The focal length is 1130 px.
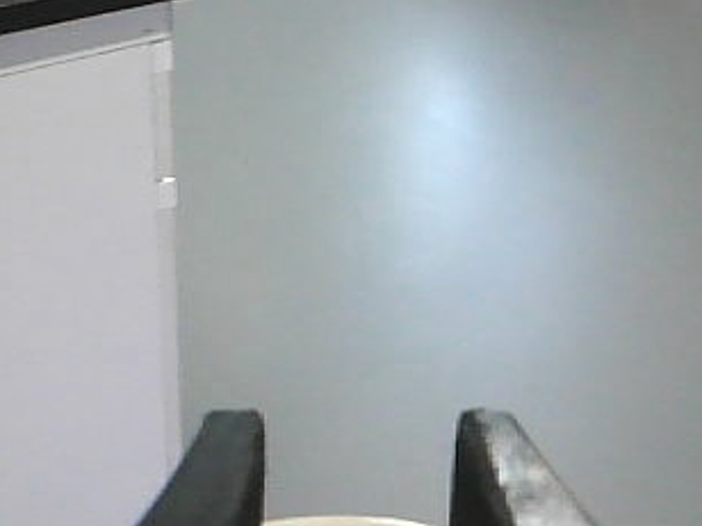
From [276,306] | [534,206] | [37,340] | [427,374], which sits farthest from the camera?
[534,206]

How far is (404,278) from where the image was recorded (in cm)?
202.2

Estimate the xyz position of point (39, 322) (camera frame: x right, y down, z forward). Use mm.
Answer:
(-309, 59, 1121)

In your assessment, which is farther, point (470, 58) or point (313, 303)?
point (470, 58)

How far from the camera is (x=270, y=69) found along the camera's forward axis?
111.24 inches

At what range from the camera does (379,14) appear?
3.187 m

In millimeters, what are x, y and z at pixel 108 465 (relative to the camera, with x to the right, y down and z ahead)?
(-274, 229, 1281)

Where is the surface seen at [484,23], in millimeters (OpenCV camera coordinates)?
(375, -677, 3145)

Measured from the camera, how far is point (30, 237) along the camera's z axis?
1064 mm

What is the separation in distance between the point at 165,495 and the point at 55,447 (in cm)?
117.0

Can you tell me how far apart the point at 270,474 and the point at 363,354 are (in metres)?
0.310

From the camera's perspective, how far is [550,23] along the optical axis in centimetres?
316.4

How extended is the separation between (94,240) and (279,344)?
29.58 inches

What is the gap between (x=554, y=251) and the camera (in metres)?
2.121

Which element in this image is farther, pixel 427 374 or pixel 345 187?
pixel 345 187

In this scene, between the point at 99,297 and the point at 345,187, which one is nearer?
the point at 99,297

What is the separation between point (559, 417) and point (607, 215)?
25.86 inches

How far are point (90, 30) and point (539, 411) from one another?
3.246 feet

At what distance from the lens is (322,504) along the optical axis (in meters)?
1.549

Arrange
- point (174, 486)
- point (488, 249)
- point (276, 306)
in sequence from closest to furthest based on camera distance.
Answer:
point (174, 486) < point (276, 306) < point (488, 249)

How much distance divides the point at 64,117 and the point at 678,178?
5.451 ft

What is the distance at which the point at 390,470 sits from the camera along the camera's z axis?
160.1 centimetres

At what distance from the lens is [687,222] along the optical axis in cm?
222.6
